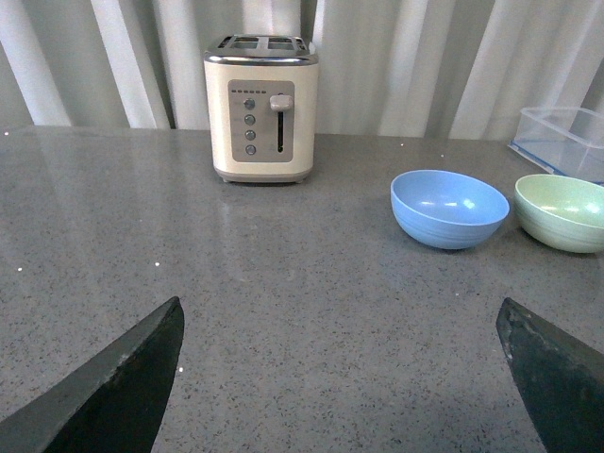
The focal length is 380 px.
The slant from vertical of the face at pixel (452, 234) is 18 deg.
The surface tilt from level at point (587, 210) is 47 deg.
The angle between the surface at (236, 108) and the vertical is 1 deg.
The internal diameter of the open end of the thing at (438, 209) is 5.0 in.
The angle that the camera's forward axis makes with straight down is 58 deg.
